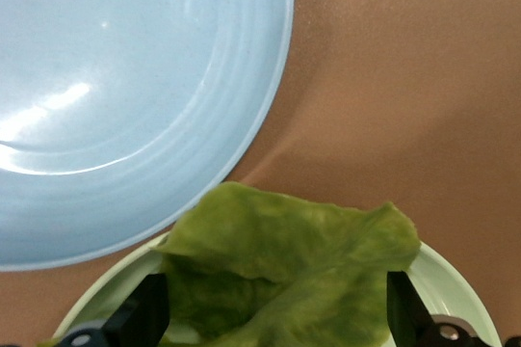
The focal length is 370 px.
Q1. left or right for the mint green plate at 447,294
A1. Right

Q2. Across and up/down, how far is the green lettuce at 275,275 from where the TCP is pointing? (in millimeters)
A2. Left 0 millimetres, up 8 millimetres

